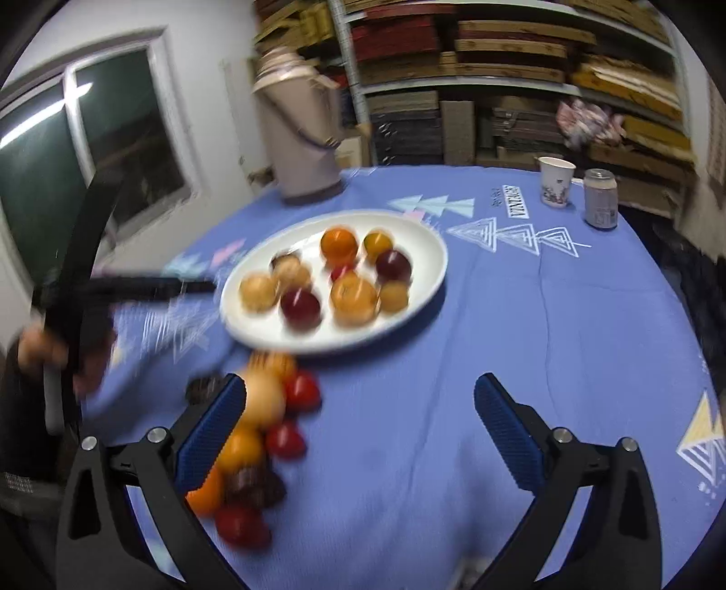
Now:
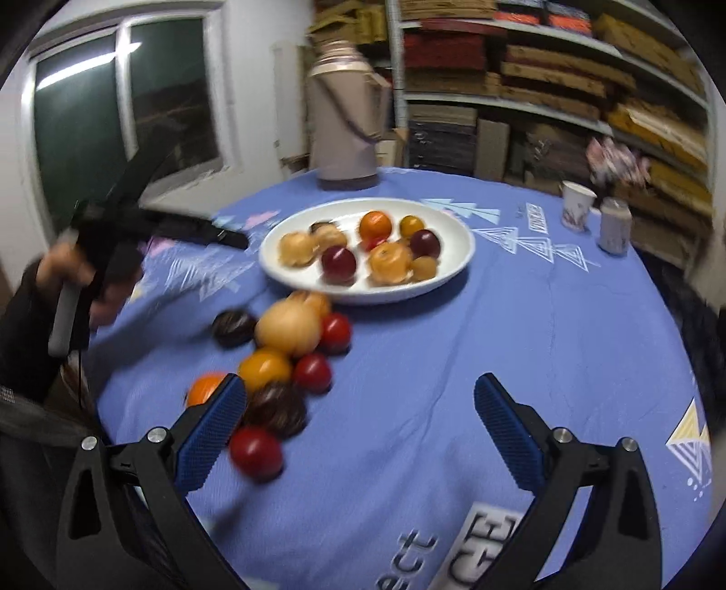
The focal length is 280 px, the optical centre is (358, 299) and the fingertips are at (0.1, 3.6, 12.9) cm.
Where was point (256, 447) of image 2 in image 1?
[239, 526]
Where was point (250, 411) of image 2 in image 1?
[228, 495]
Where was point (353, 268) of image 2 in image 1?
[316, 309]
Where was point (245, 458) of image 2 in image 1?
[230, 535]
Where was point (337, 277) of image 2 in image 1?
[300, 323]
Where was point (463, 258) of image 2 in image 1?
[437, 275]
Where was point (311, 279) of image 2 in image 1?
[273, 331]
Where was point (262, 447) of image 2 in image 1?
[244, 525]
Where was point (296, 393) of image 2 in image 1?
[269, 469]
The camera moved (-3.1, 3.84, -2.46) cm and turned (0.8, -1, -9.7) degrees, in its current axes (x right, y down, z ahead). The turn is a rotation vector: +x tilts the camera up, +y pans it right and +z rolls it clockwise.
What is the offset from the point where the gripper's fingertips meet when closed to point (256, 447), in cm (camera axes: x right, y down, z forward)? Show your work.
In image 1: (239, 526)
Lens distortion: too large to triangulate
Estimated depth ≈ 13.4 cm
Right of the camera ≈ -5.8 cm
Down from the camera ≈ 8.4 cm
From the fingertips = (right, down, depth) − fingertips = (-5.8, 8.4, 13.4) − (0.1, 3.6, 12.9) = (-5.9, 4.8, 0.5) cm
Would the fingertips close on that exact spot? no
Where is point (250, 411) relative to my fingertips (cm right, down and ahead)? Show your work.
In image 1: (228, 495)
Lens distortion: too large to triangulate
Estimated depth ≈ 15.2 cm
Right of the camera ≈ -6.6 cm
Down from the camera ≈ 6.9 cm
From the fingertips = (right, down, depth) − fingertips = (-6.6, 6.9, 15.2) − (0.1, 3.6, 12.9) = (-6.7, 3.3, 2.3) cm
Would the fingertips close on that exact spot? no
